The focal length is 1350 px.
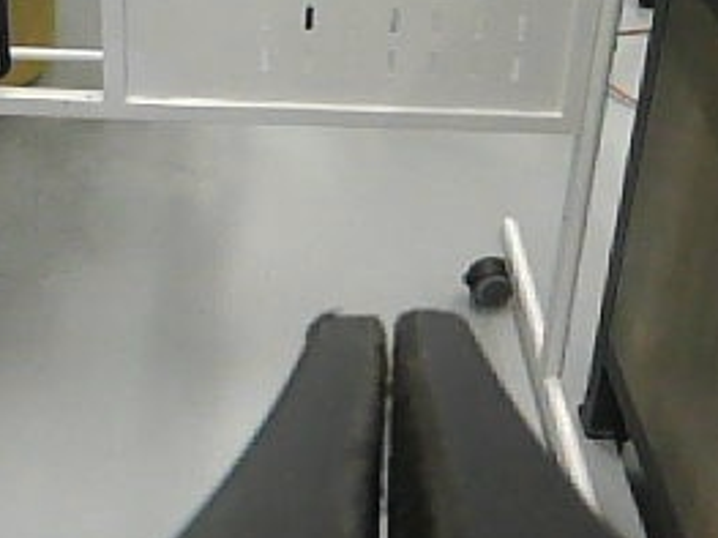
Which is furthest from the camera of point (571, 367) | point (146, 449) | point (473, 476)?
point (571, 367)

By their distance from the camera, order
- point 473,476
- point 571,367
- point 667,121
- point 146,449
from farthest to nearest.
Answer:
point 571,367
point 146,449
point 667,121
point 473,476

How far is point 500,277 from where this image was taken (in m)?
1.619

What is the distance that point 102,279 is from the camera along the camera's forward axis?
1.652 m

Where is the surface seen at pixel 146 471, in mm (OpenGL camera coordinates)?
(-211, -197, -1383)

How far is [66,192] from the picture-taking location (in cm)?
182.4

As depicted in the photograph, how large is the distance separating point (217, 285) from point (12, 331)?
9.59 inches

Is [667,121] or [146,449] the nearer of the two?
[667,121]

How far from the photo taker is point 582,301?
1.616 metres

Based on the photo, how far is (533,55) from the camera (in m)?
1.211

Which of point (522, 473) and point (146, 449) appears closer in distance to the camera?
point (522, 473)

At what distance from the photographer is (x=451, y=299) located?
165.7 cm

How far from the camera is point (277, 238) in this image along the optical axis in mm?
1747

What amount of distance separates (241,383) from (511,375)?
0.298 meters

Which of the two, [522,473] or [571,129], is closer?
[522,473]

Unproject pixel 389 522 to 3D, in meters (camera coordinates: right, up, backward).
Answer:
(0.002, -0.019, -0.108)

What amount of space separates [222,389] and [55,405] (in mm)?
174

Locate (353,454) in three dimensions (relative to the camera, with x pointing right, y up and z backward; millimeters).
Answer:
(0, -12, -93)

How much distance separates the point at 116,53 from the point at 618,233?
0.528m

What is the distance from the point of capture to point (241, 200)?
182.8 cm

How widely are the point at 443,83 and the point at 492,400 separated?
113.9 centimetres

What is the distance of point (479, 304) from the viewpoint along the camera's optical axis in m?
1.636

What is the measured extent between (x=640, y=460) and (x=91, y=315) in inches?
25.90
